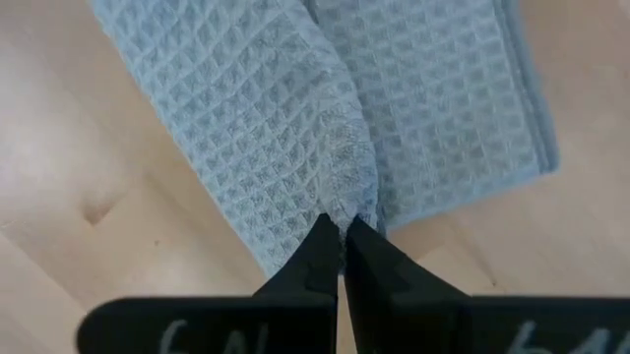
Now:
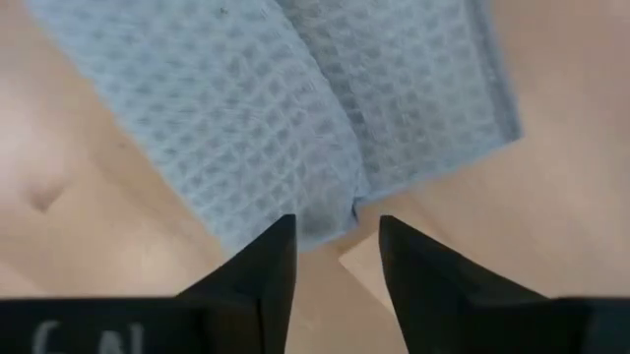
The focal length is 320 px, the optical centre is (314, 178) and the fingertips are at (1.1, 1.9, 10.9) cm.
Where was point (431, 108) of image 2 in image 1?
[471, 135]
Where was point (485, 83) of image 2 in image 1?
[524, 113]
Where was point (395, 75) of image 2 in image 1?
[433, 102]
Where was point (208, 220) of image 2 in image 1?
[242, 231]
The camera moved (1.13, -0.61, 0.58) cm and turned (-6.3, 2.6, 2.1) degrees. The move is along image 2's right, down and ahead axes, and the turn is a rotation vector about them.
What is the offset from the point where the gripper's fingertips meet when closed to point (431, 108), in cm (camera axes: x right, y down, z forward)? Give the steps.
In image 1: (471, 135)
Lens distortion: small
Corrected for the turn = (471, 135) rotated by (6.3, -2.6, -2.1) degrees = (454, 94)
Shift in x = 454 − 431 = 23 px
Pixels from centre = 454 − 314 = 140 px
Depth = (focal length × move right − pixels from centre × move ahead) / shift = (320 × 1.13 − 140 × 0.58) / 23 = (361.6 − 81.2) / 23 = 280.4 / 23 = 12.2 cm
Right of the camera = (x − centre x) × depth / focal length = (431 − 314) × 12.2 / 320 = 4.5 cm
Down from the camera = (y − centre y) × depth / focal length = (108 − 178) × 12.2 / 320 = -2.7 cm
Offset = (right, down, depth) − fingertips = (4.5, -2.7, 12.2) − (1.1, 1.9, 10.9) = (3.4, -4.6, 1.3) cm
If I closed now, would that point be between the fingertips? no
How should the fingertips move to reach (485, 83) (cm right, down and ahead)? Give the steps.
In image 1: (524, 113)
Lens distortion: small
Corrected for the turn = (524, 113) rotated by (6.3, -2.6, -2.1) degrees = (507, 70)
Shift in x = 507 − 485 = 22 px
Pixels from centre = 507 − 314 = 193 px
Depth = (focal length × move right − pixels from centre × move ahead) / shift = (320 × 1.13 − 193 × 0.58) / 22 = (361.6 − 111.94) / 22 = 249.66 / 22 = 11.3 cm
Right of the camera = (x − centre x) × depth / focal length = (485 − 314) × 11.3 / 320 = 6.0 cm
Down from the camera = (y − centre y) × depth / focal length = (83 − 178) × 11.3 / 320 = -3.4 cm
Offset = (right, down, depth) − fingertips = (6.0, -3.4, 11.3) − (1.1, 1.9, 10.9) = (4.9, -5.3, 0.4) cm
If I closed now, would that point be between the fingertips? no
